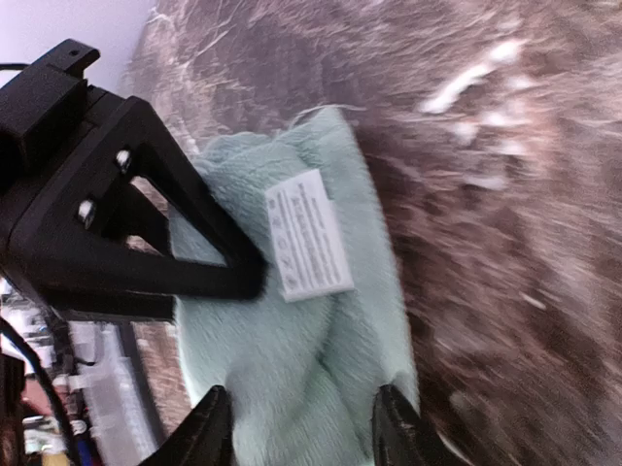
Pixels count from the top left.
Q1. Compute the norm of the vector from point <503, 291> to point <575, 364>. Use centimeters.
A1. Approximately 3.0 cm.

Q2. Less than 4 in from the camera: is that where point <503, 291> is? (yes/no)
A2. Yes.

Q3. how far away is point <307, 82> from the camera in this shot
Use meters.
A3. Approximately 0.135 m.

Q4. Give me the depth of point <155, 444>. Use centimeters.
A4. Approximately 6.7 cm.

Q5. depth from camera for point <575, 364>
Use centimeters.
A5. Approximately 6.2 cm.

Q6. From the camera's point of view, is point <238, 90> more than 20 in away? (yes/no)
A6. No.

